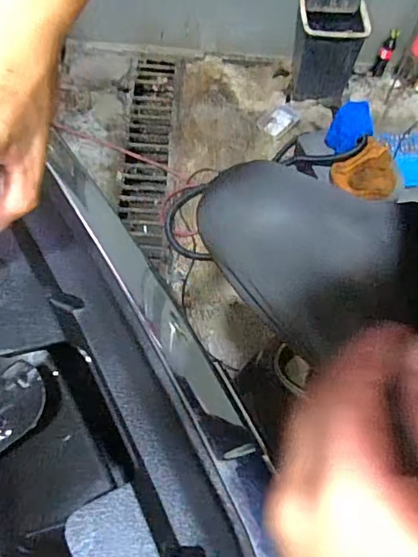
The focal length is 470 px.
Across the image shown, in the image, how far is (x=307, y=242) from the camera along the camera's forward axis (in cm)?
44.1

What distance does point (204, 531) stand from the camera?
10.60 inches

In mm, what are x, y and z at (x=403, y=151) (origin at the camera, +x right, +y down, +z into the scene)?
(698, -449, 1719)

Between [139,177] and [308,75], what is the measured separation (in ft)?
2.59

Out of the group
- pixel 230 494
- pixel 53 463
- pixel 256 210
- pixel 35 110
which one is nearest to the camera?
pixel 35 110

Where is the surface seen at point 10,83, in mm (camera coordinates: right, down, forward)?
(-92, -90, 227)

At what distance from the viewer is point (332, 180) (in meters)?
1.43

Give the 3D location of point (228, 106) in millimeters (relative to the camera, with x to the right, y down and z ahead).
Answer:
(78, -653, 1849)

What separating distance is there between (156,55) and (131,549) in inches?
77.91

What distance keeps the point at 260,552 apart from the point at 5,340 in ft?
0.69

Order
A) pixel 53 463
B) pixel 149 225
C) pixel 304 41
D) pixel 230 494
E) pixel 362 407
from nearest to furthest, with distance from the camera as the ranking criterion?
pixel 362 407, pixel 53 463, pixel 230 494, pixel 149 225, pixel 304 41

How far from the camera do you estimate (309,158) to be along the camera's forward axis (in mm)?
1473

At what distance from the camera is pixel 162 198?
1659 millimetres

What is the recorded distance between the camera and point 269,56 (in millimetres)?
1957

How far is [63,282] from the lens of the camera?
329 mm

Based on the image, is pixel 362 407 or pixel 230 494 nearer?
pixel 362 407

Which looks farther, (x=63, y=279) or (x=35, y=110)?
(x=63, y=279)

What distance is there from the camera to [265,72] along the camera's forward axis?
6.292 feet

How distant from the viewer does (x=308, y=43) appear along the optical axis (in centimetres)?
177.6

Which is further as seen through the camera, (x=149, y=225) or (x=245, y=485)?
(x=149, y=225)

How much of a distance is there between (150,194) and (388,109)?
3.263 ft

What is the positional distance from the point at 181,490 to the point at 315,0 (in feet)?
5.98

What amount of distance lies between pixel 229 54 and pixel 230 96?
209 mm
